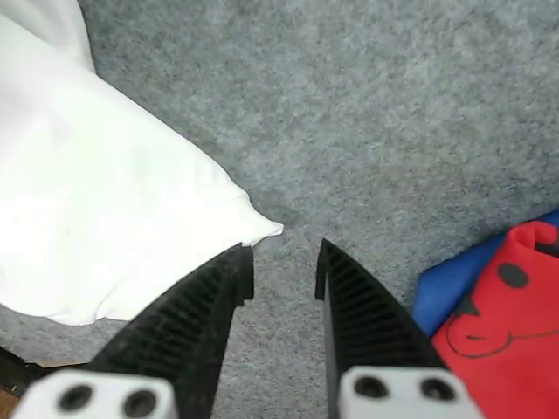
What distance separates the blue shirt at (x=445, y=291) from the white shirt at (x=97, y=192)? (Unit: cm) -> 16.5 cm
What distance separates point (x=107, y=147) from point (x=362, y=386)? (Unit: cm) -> 14.5 cm
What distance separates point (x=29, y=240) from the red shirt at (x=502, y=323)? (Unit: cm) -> 22.2 cm
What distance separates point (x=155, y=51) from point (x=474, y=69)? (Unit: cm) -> 12.1 cm
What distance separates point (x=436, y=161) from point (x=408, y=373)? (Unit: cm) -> 11.2 cm
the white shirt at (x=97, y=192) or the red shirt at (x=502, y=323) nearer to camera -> the red shirt
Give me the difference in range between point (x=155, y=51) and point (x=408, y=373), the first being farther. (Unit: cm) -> 7.6 cm
